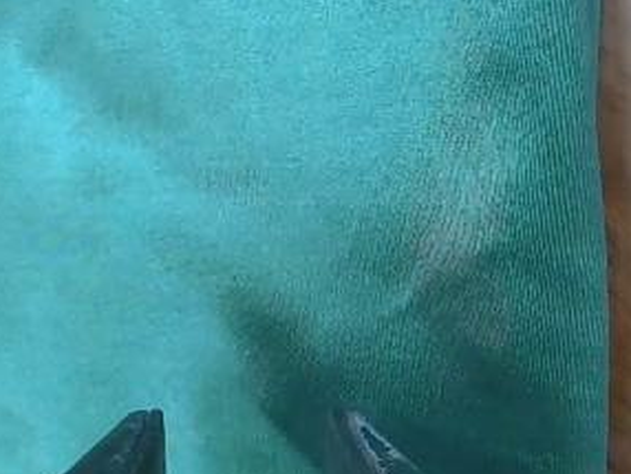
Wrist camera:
Estimate the camera's range to point column 561, row 93.
Options: 13.9 cm | 22.3 cm
Answer:
13.9 cm
Checking: how far is point column 82, row 329 from point column 486, row 153?
Options: 41.5 cm | 19.6 cm | 9.3 cm
Answer:
9.3 cm
i need the depth for point column 82, row 329
Options: 7.3 cm | 11.6 cm | 18.4 cm | 29.1 cm
Answer:
18.4 cm
